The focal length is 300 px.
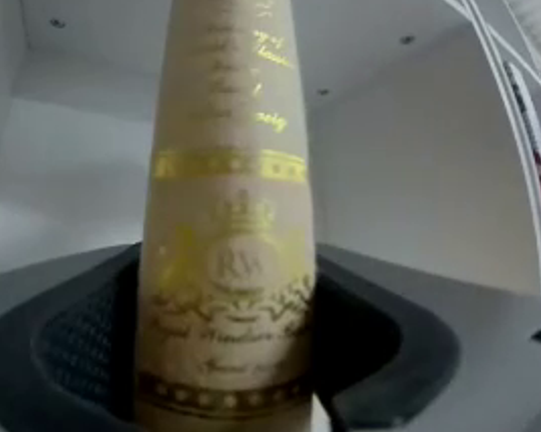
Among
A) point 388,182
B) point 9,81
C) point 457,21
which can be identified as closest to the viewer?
point 9,81

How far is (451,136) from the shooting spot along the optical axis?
275 millimetres

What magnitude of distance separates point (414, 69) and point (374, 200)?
0.152 m

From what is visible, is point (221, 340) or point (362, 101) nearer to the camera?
point (221, 340)

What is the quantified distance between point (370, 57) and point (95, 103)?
294 mm

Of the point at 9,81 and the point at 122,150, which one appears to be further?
the point at 122,150

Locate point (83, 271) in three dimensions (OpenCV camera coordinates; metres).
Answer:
(-0.048, 0.018, 0.076)

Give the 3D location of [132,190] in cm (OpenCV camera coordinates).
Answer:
(-13.2, -1.9, 28.0)

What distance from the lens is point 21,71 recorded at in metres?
0.208

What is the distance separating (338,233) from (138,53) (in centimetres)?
31.8

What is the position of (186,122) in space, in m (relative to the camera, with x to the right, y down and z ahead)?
(-0.021, -0.023, 0.073)

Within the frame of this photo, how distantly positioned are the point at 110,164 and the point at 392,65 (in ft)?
1.054

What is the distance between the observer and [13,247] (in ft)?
0.711

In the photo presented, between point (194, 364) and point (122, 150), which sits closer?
point (194, 364)

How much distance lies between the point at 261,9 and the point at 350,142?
322mm

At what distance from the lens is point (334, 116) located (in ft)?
1.307

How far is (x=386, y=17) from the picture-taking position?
0.228m

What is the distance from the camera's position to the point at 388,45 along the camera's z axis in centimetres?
27.3

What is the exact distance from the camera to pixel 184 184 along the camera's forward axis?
0.239ft

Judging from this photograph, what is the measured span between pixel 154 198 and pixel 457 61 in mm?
311

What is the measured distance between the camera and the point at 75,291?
0.068 m

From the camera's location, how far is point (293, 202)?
0.081 m

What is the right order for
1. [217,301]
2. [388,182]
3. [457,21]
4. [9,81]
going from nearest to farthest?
[217,301]
[9,81]
[457,21]
[388,182]
